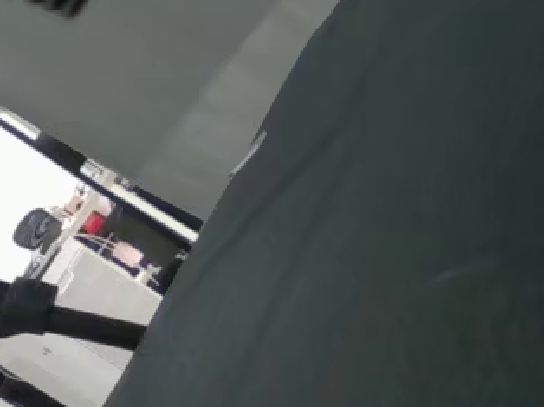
(1) How much distance separates the camera from point (19, 89) in m?
Solution: 2.03 m
(2) From the camera's point of view, is point (392, 208) or point (113, 293) farther away?
Solution: point (113, 293)
(3) Please report the distance between the lens and point (342, 137). Measure in m.
Solution: 0.49 m
(4) Checking: how far is point (181, 18) from my camera right now in m?
Solution: 1.75 m
(5) Give the depth of point (106, 80) relative to the camera. Measure in m.
Solution: 1.95 m
